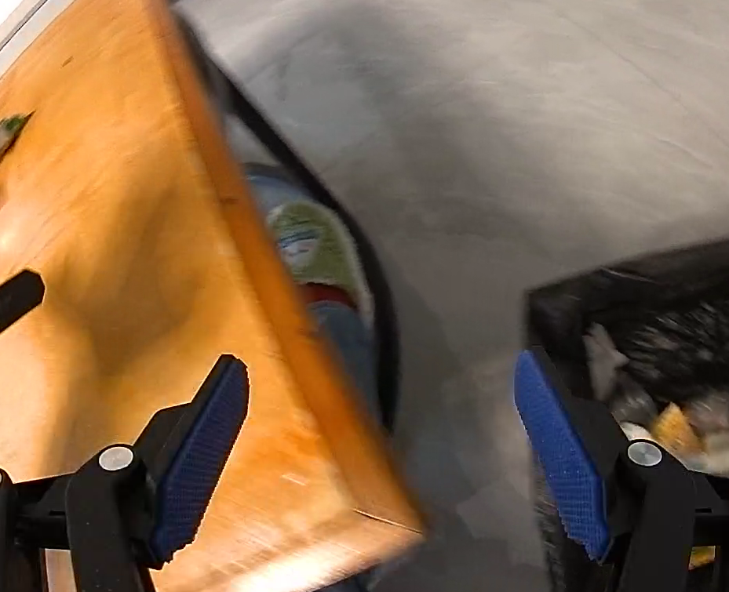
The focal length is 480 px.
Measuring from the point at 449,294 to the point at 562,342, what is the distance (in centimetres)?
28.8

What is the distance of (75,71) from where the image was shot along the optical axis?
1.267ft

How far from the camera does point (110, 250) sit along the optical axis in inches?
10.18

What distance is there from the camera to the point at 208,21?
115.2cm

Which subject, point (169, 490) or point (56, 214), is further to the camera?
point (56, 214)

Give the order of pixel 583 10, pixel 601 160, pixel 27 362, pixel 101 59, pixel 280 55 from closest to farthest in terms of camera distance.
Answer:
pixel 27 362, pixel 101 59, pixel 601 160, pixel 583 10, pixel 280 55

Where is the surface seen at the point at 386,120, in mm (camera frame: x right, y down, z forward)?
(37, -298, 783)

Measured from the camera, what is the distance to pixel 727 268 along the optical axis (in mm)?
332

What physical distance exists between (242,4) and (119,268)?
1172 mm

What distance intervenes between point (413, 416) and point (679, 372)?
337mm

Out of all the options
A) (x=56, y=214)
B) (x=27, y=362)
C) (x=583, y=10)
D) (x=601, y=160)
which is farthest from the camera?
(x=583, y=10)

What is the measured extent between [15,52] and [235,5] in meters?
0.704

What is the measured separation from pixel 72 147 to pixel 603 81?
73.5 cm

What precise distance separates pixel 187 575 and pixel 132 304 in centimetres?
14.0

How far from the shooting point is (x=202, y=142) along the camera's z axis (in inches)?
10.13

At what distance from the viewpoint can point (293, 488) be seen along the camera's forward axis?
0.174m

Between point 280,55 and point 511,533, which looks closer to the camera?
point 511,533

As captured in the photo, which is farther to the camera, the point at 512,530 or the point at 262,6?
the point at 262,6

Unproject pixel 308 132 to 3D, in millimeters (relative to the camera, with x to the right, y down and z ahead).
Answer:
(-104, -298, 844)

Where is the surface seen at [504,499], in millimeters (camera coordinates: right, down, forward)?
(167, 252, 535)

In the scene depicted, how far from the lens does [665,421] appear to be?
44.9cm

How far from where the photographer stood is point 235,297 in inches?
8.34

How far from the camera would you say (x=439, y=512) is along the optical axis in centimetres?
55.8
